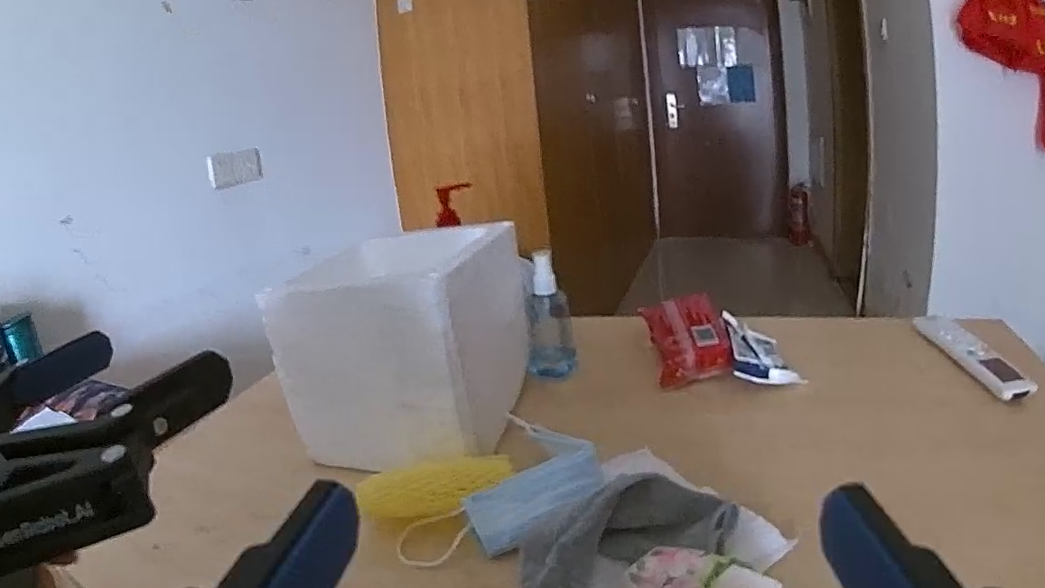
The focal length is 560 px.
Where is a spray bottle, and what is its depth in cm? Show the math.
Position in the image: (552, 326)
Opposite edges: (551, 252), (551, 378)
Size in the image = 378 − 252 = 126 px
Actual size ≈ 12.6 cm
Distance from the camera = focal length × actual size / size in the image = 560 × 12.6 / 126 = 56.0 cm
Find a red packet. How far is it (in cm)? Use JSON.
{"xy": [683, 340], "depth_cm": 52.3}
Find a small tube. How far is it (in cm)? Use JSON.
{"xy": [755, 358], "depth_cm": 50.7}
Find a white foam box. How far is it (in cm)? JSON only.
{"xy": [403, 376], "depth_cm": 37.6}
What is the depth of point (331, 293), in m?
0.36
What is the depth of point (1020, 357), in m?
0.47
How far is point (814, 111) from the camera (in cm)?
332.2
